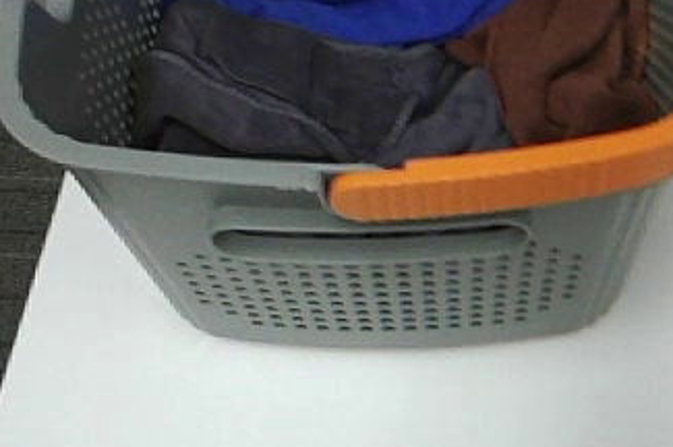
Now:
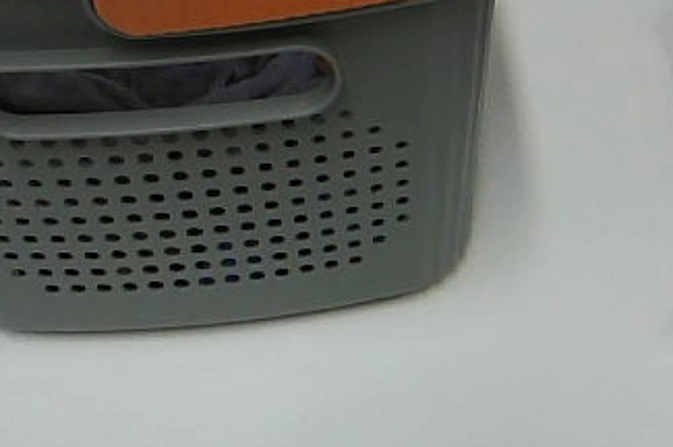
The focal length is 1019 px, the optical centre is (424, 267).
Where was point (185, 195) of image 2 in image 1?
[380, 286]
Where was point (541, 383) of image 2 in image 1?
out of view
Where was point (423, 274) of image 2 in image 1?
[579, 322]
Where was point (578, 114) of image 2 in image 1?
out of view
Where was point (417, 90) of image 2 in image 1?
[598, 230]
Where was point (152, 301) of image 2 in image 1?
[339, 335]
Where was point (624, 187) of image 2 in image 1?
out of view
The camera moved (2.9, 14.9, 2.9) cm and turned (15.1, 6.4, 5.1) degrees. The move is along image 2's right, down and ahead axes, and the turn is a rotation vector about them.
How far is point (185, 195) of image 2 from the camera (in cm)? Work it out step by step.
Match in image 1: (380, 286)
Lens distortion: small
With the camera's turn undone = (380, 286) rotated by (-15.1, -6.4, -5.1) degrees = (275, 574)
Parallax in y = 574 - 195 = 379 px
Pixels from centre = 574 - 267 = 307 px
Depth = (focal length * move down - pixels from centre * move ahead) / parallax = (1019 * 14.9 - 307 * 2.9) / 379 = (15183.1 - 890.3) / 379 = 14292.8 / 379 = 37.7 cm
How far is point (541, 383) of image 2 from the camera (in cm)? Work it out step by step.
Match in image 1: out of view, so can't triangulate
Depth by eye ≈ 43.1 cm
